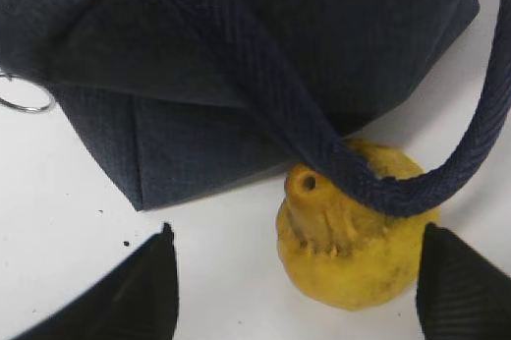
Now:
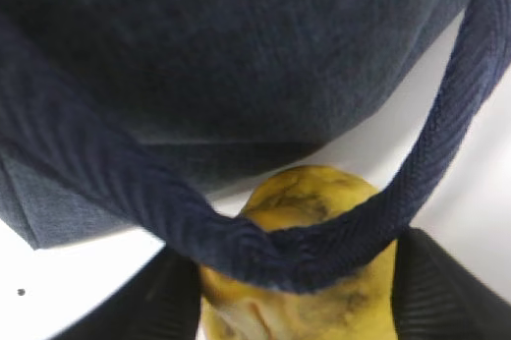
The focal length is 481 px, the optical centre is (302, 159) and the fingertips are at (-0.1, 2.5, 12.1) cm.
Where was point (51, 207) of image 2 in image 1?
[163, 171]
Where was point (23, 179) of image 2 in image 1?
[148, 146]
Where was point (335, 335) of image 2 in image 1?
[376, 244]
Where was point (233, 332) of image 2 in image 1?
[305, 242]
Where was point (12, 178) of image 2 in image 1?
[139, 145]
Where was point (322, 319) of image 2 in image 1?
[367, 228]
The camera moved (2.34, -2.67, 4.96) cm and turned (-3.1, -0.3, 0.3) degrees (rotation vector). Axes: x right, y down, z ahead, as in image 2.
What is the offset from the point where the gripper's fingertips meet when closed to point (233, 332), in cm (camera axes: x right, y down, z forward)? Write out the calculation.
In image 1: (305, 242)
Lens distortion: small
Without the rotation = (305, 242) rotated by (3.1, 0.3, -0.3) degrees = (308, 215)
Parallax in y = 215 − 332 = -117 px
Pixels from centre = 215 − 159 = 56 px
Depth = (focal length × move down − pixels from centre × move ahead) / parallax = (481 × (-2.67) − 56 × 4.96) / (-117) = (-1284.27 − 277.76) / (-117) = -1562.03 / (-117) = 13.4 cm
Right of the camera = (x − centre x) × depth / focal length = (233 − 302) × 13.4 / 481 = -1.9 cm
Down from the camera = (y − centre y) × depth / focal length = (332 − 159) × 13.4 / 481 = 4.8 cm
Offset = (right, down, depth) − fingertips = (-1.9, 4.8, 13.4) − (-0.1, 2.5, 12.1) = (-1.8, 2.3, 1.3) cm
Between the fingers? no
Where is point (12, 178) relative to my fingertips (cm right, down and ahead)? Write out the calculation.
In image 1: (139, 145)
Lens distortion: small
Without the rotation = (139, 145) rotated by (3.1, 0.3, -0.3) degrees = (141, 120)
Parallax in x = 141 − 12 = 129 px
Pixels from centre = 141 − 302 = -161 px
Depth = (focal length × move right − pixels from centre × move ahead) / parallax = (481 × 2.34 − (-161) × 4.96) / 129 = (1125.54 − (-798.56)) / 129 = 1924.1 / 129 = 14.9 cm
Right of the camera = (x − centre x) × depth / focal length = (12 − 302) × 14.9 / 481 = -9.0 cm
Down from the camera = (y − centre y) × depth / focal length = (178 − 159) × 14.9 / 481 = 0.6 cm
Offset = (right, down, depth) − fingertips = (-9.0, 0.6, 14.9) − (-0.1, 2.5, 12.1) = (-8.9, -1.9, 2.8) cm
Between the fingers? no
